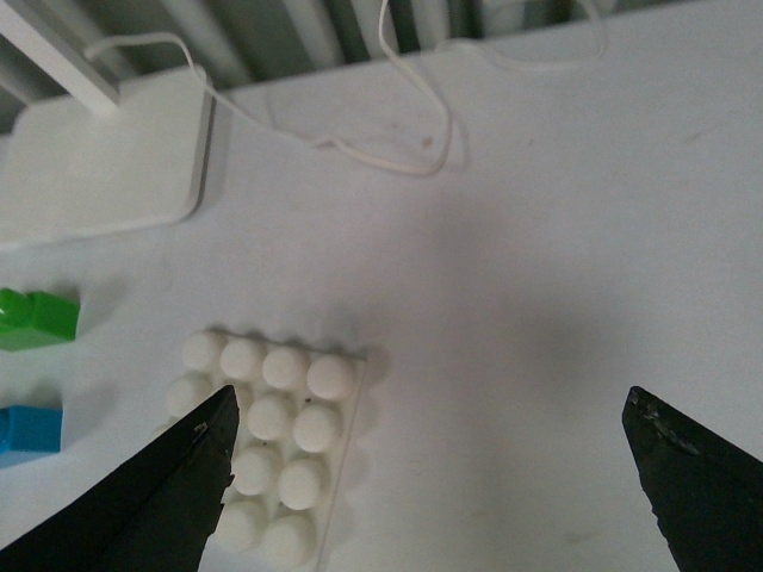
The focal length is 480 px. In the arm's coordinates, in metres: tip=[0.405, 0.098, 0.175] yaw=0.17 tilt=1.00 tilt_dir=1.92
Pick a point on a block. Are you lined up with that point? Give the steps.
Block: at (36, 318)
Going straight down, the gripper lands at: (484, 476)
Gap right in the image ≈ -0.316 m
Gap up in the image ≈ 0.109 m
Image right, in the arm's axes = (cos(yaw), sin(yaw)) = (cos(0.17), sin(0.17)) = (0.986, 0.169)
Image up, in the arm's axes = (-sin(yaw), cos(yaw)) = (-0.169, 0.986)
Move = gap right × image right + gap up × image up = -0.316 × (0.986, 0.169) + 0.109 × (-0.169, 0.986) = (-0.330, 0.054) m
Goal = tip + move = (0.405, 0.098) + (-0.330, 0.054) = (0.075, 0.152) m
Distance to move = √((-0.330)² + 0.054²) = 0.334 m
Lined up (within 0.02 m)? 0.334 ≥ 0.02, so no
